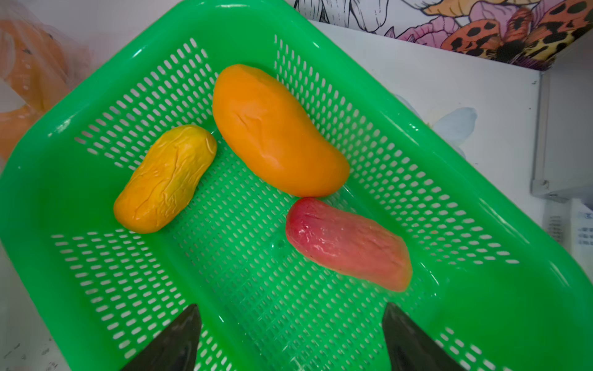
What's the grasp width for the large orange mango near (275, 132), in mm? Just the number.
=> 73
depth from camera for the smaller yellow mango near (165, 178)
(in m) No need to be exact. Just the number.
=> 0.20
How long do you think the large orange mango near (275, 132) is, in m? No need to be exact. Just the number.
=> 0.14
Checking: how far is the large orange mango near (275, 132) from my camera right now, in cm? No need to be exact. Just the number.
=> 18
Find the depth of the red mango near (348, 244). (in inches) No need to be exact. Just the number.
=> 7
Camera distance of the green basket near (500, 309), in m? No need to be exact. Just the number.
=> 0.15
